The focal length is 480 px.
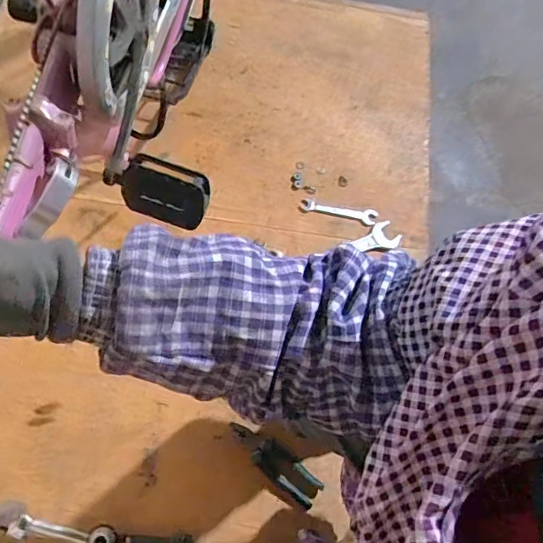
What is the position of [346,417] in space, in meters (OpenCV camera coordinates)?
(0.054, 0.106, 0.350)

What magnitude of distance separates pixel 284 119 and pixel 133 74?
0.575 metres

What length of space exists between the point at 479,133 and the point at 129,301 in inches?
43.86

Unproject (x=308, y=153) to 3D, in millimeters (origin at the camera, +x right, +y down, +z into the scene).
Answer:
(77, -251, 1041)

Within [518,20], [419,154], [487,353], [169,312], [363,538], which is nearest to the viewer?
[487,353]

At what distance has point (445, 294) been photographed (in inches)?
11.03

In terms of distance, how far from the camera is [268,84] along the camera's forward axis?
3.559 feet

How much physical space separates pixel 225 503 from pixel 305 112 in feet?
2.644

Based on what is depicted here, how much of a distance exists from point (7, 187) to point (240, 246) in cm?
25.3

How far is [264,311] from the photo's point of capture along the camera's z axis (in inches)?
12.61

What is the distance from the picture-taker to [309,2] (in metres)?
1.143

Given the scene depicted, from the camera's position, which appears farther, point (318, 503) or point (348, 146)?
point (348, 146)

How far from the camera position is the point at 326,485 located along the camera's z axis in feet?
2.766

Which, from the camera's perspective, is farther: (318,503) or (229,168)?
(229,168)

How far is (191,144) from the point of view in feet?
3.251

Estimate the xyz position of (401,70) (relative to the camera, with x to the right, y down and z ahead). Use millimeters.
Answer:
(298, -462, 1138)

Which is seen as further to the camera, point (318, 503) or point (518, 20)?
point (518, 20)

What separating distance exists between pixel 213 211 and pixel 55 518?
0.608 m

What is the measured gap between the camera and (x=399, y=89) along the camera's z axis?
1.122m

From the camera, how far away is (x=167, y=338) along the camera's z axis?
0.310 m

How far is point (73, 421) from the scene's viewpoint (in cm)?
82.4

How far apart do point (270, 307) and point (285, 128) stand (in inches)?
31.76

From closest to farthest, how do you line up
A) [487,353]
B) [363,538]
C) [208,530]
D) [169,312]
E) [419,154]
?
[487,353], [363,538], [169,312], [208,530], [419,154]
